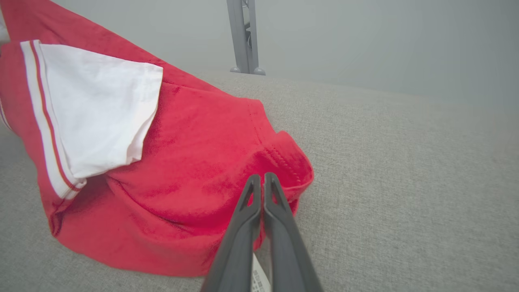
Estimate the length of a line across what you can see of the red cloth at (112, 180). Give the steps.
Physical size ~ 19.6 cm
Edge pixels: (78, 252), (168, 64)
Apparent size = sqrt((168 - 78)**2 + (252 - 64)**2) = 208 px
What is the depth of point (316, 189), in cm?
16.8
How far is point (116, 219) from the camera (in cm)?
15.6
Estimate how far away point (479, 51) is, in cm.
38.6
